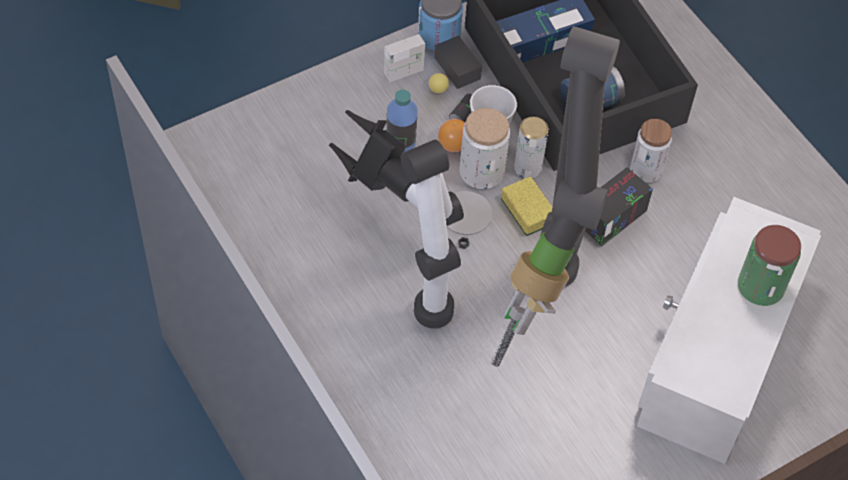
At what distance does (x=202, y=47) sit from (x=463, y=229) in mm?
1458

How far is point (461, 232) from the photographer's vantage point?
2940mm

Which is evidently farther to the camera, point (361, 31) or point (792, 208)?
point (361, 31)

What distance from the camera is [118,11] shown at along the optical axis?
420.5 centimetres

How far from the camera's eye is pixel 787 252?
2582 millimetres

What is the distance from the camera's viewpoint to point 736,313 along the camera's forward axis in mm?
2676

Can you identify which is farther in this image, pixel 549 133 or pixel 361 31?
pixel 361 31

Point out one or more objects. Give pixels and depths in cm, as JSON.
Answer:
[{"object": "sponge", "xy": [526, 205], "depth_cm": 294.1}, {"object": "box", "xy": [545, 27], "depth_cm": 313.5}]

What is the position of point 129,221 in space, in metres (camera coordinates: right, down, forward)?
(-0.722, -0.045, 3.832)

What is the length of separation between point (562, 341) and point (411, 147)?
1.657 ft

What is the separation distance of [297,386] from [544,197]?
67.3 cm

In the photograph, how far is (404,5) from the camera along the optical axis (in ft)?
13.959

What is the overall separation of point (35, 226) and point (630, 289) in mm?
1624

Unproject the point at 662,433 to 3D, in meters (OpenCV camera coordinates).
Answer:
(0.414, 0.336, 2.713)

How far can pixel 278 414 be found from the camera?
2.795 metres

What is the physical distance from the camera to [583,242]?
115.84 inches

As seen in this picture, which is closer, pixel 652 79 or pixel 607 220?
pixel 607 220

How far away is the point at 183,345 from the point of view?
3.431 metres
